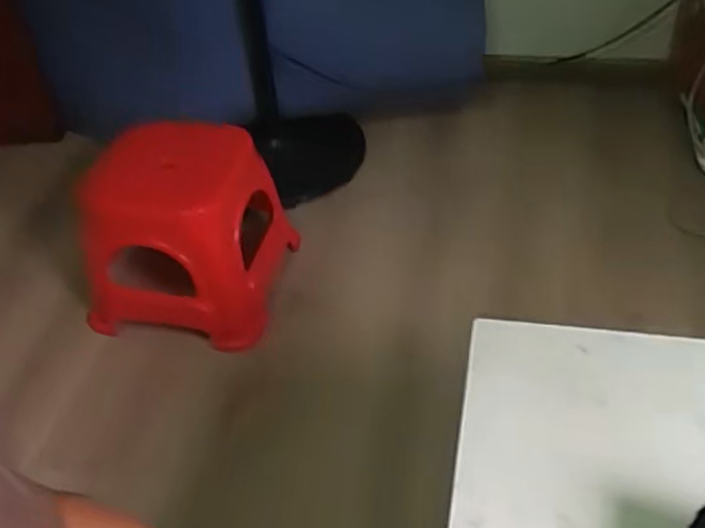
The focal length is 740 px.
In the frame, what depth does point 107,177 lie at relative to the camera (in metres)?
1.116

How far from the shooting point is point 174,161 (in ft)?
3.801

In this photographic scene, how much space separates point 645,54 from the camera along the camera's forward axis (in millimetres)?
1659

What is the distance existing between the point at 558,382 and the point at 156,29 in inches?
47.69

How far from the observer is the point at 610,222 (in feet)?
4.668

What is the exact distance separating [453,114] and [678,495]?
1121 mm

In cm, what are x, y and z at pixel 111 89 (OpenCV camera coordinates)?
(-54.0, -39.0, 167.3)

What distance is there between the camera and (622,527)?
51.5 cm

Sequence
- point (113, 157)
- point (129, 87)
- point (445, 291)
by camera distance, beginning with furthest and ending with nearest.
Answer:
point (129, 87) > point (445, 291) > point (113, 157)

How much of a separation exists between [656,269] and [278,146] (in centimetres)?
77.6

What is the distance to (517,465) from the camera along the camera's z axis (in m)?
0.564

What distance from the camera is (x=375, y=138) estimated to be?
151.6cm

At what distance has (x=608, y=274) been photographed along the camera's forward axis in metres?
1.369

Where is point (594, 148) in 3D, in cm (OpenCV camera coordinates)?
(48.5, -23.1, 148.3)

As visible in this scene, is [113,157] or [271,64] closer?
[113,157]

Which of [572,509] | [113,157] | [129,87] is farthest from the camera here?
[129,87]

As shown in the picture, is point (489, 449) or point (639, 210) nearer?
point (489, 449)

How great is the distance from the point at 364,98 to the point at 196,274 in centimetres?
54.5

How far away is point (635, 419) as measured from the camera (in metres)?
0.575

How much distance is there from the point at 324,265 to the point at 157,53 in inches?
23.09

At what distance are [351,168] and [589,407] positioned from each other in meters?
1.001

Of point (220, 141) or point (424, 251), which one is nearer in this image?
point (220, 141)

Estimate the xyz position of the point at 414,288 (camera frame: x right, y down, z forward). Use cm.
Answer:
(11.4, 4.5, 136.7)
